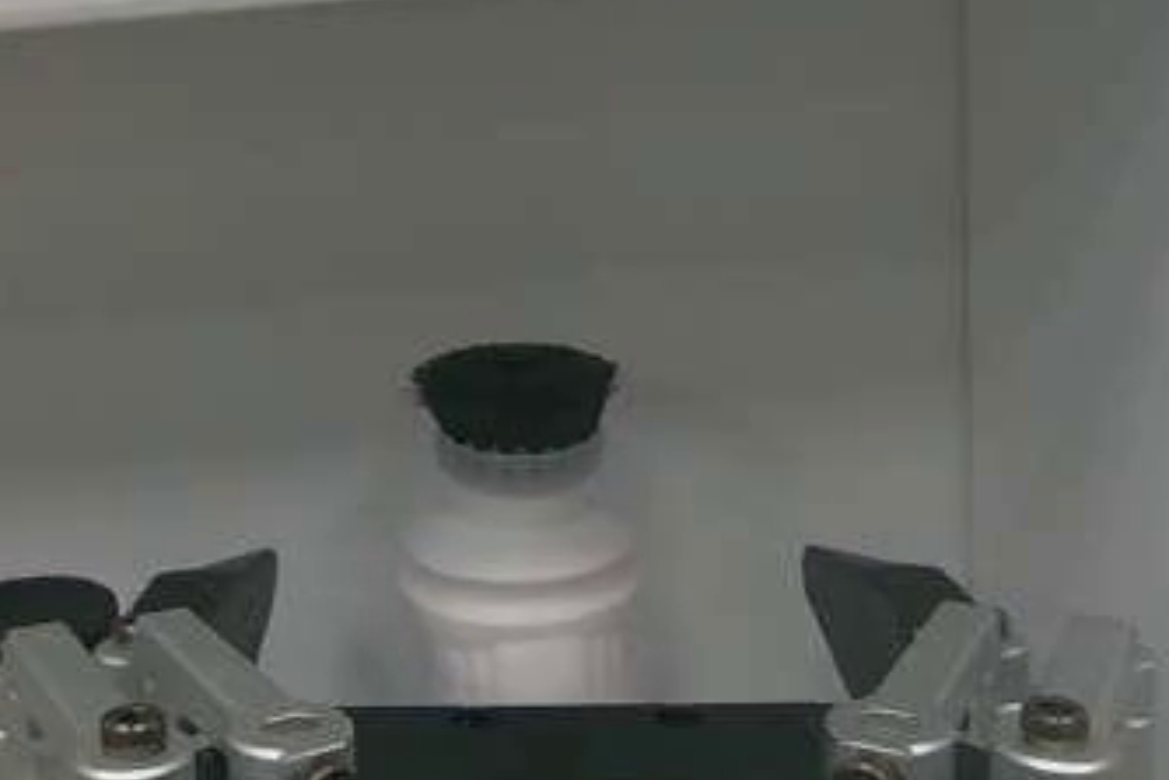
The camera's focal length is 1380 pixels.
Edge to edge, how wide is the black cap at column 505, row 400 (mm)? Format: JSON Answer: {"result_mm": 29}
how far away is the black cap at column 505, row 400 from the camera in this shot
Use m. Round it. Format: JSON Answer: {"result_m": 0.22}
